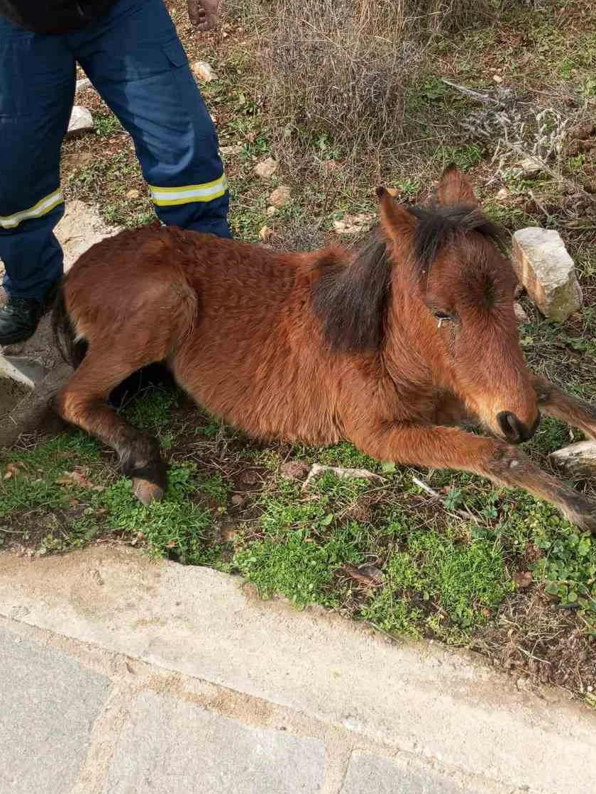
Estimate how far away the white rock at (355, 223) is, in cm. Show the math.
Opposite edges: (332, 226), (372, 223)
True size: about 23.6 cm
Size in the image = sqrt((372 - 332)^2 + (226 - 223)^2) = 40 px
Focal length: about 830 px
Depth = focal length * true size / size in the image = 830 * 23.6 / 40 = 489.7 cm
